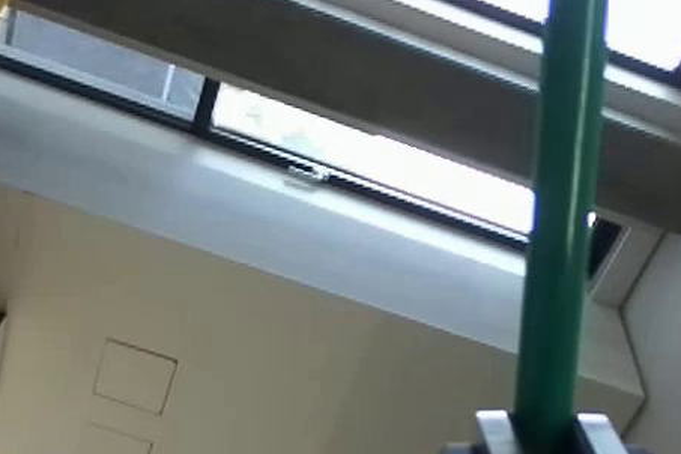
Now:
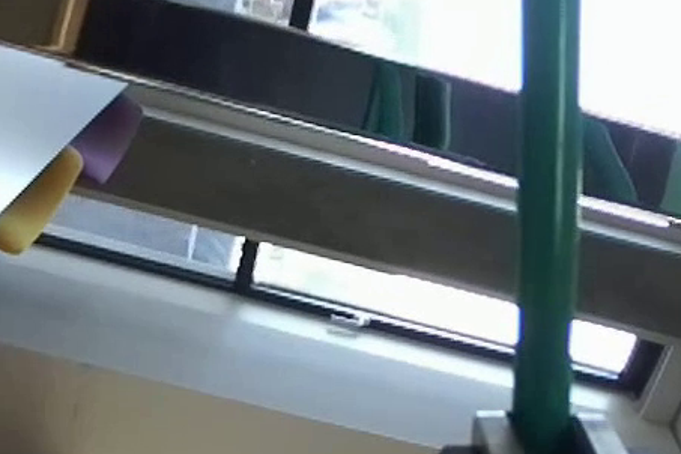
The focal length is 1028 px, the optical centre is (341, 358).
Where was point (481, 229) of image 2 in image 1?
[455, 89]
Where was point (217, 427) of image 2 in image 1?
[161, 269]
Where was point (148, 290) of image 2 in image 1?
[101, 123]
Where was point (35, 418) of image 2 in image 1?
out of view
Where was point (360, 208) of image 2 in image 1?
[326, 54]
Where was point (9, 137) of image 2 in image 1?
out of view
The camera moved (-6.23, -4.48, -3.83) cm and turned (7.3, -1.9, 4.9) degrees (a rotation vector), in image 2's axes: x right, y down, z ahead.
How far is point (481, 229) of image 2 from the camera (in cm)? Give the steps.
Same point in image 1: (455, 89)
Lens distortion: small
Without the rotation = (455, 89) rotated by (-7.3, 1.9, -4.9) degrees = (469, 214)
Disparity in y = 214 - 229 = -15 px
Pixels from centre = 214 - 358 = -144 px
Depth = (focal length * move down - pixels from centre * move ahead) / disparity = (1028 * (-4.48) - (-144) * (-3.83)) / (-15) = (-4605.44 - 551.52) / (-15) = -5156.96 / (-15) = 343.8 cm
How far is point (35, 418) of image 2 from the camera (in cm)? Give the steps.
Same point in image 1: out of view, so can't triangulate
Estimated depth ~ 342.4 cm
